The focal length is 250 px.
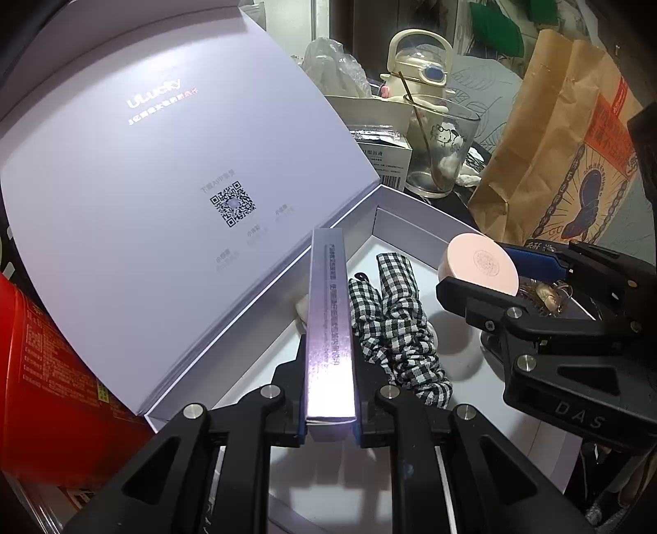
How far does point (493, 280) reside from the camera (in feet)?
0.38

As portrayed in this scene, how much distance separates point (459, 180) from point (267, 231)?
284 millimetres

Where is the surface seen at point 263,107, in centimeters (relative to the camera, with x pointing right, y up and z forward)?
(-4.0, 10.7, 12.8)

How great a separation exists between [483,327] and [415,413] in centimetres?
5.6

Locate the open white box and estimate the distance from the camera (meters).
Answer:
(415, 214), 0.184 meters

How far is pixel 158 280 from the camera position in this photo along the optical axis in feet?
0.32

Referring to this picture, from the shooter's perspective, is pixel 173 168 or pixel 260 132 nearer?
pixel 173 168

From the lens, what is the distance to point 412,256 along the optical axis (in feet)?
0.70

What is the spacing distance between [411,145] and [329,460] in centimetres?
28.8

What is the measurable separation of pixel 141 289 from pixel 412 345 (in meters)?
0.13

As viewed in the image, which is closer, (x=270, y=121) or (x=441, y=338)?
(x=270, y=121)

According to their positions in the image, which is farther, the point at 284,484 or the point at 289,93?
the point at 289,93

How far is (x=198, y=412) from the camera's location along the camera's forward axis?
0.06m

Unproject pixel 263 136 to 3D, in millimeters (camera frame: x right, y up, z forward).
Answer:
(-37, 84, 128)

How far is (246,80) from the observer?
120 mm

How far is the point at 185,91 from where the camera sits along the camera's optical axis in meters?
0.10

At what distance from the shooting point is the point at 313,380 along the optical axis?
0.270 feet

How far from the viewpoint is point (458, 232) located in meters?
0.17

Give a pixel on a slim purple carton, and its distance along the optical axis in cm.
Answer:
(331, 321), 9.8 cm
